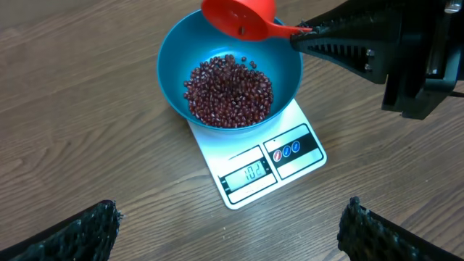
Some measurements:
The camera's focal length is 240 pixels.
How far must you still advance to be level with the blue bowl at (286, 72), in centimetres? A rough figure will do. Roughly 24 centimetres.
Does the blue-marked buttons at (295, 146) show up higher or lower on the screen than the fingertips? Higher.
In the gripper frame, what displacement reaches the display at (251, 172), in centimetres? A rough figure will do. 3 centimetres right, then 12 centimetres down, then 19 centimetres forward.
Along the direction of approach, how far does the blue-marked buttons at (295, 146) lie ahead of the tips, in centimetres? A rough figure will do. Roughly 21 centimetres.
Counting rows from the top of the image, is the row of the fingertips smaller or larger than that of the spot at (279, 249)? Smaller.
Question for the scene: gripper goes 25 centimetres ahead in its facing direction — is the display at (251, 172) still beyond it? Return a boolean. False
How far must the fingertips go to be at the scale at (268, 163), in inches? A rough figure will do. Roughly 9 inches.
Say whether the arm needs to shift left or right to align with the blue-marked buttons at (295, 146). Right.
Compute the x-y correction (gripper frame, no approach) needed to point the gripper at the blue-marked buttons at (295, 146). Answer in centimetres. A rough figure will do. 9 centimetres right, then 9 centimetres down.
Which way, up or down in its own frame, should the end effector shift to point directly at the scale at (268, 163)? Down.
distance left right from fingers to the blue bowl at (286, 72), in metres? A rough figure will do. 0.07 metres right.
